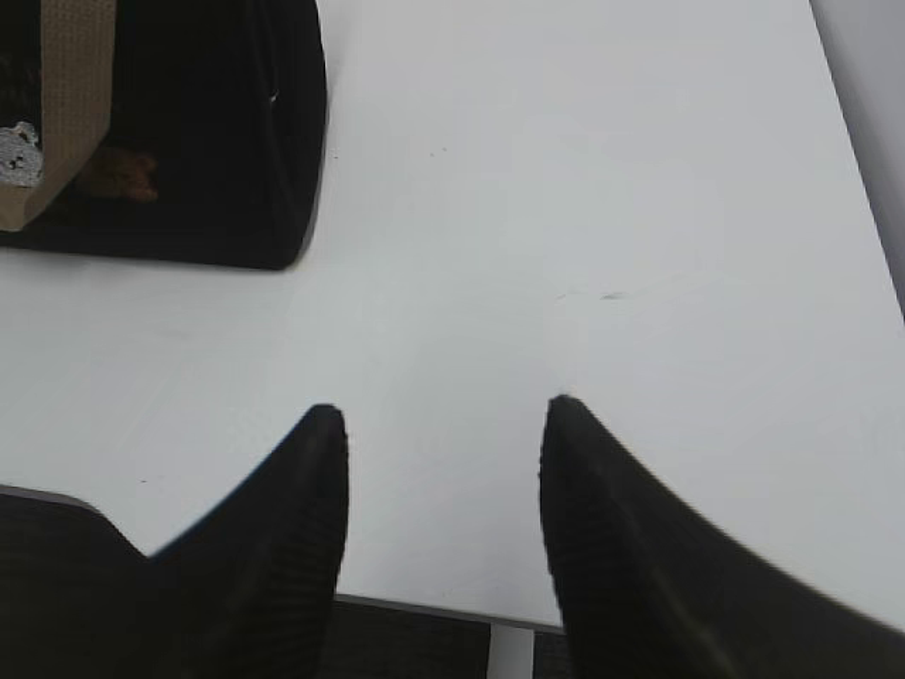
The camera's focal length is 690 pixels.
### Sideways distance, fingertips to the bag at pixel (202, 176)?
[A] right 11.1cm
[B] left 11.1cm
B

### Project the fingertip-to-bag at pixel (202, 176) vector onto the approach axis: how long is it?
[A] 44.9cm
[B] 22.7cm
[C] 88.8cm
B

